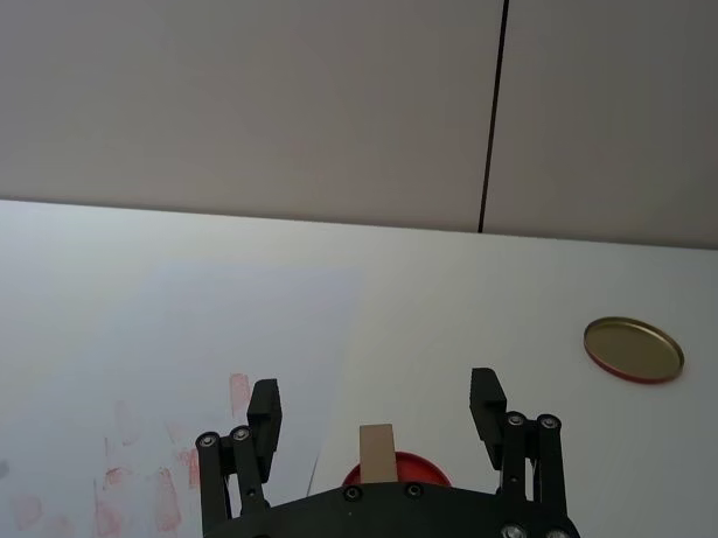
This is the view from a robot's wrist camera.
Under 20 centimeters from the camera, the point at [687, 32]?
No.
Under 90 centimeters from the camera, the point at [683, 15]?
Yes.
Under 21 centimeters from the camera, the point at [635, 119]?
No.
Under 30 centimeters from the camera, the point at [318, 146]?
No.
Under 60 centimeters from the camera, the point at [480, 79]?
Yes.
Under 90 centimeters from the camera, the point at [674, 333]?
Yes.
